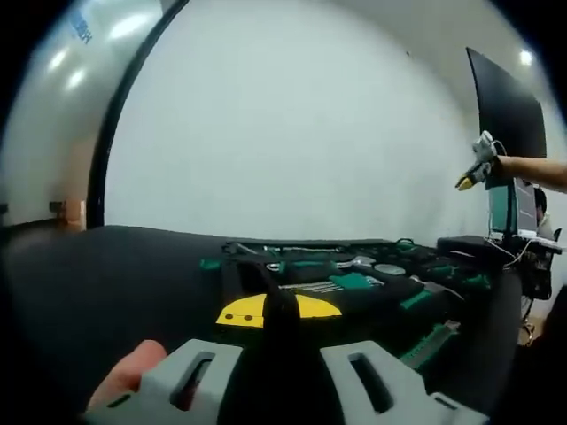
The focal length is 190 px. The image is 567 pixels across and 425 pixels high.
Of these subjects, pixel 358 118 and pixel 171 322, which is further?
pixel 358 118

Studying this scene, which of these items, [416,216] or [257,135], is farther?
[416,216]

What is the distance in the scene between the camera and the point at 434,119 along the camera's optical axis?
1.003m

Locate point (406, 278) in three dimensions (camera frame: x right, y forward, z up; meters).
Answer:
(0.170, 0.216, -0.095)

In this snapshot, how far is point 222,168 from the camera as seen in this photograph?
592 millimetres

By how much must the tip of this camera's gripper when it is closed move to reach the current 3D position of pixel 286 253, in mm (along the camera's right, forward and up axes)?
(2, 112, -3)

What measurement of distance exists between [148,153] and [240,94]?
0.398m

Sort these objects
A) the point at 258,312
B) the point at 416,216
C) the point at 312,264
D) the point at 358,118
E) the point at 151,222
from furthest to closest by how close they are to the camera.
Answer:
1. the point at 416,216
2. the point at 358,118
3. the point at 151,222
4. the point at 312,264
5. the point at 258,312

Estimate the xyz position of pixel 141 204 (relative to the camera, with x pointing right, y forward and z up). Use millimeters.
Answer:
(-501, 501, 27)

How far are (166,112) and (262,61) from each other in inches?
17.27

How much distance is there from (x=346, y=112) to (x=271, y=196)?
1.703 feet

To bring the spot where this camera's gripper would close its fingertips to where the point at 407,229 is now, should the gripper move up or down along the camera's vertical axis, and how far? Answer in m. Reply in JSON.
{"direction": "down", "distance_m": 0.053}

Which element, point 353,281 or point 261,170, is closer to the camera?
point 353,281

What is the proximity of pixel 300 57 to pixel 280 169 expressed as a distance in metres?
0.562

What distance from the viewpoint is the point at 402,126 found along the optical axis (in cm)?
86.3

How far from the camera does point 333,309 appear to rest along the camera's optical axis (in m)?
0.071

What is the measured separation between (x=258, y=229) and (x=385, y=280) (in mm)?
493

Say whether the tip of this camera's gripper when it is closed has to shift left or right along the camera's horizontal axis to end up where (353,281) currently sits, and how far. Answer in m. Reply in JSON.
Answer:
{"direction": "right", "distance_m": 0.086}

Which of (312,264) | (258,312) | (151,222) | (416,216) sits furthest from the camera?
(416,216)

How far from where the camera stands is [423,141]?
3.086ft

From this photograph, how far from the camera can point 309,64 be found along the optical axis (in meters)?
0.660

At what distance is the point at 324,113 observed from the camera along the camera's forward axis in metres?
0.698

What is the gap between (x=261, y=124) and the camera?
0.622 m

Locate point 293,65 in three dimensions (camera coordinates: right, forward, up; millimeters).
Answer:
(29, 638, 639)

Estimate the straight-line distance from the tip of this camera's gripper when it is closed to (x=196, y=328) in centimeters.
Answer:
6.6

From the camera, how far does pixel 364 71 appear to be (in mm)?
762

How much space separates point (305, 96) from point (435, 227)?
122.2 centimetres
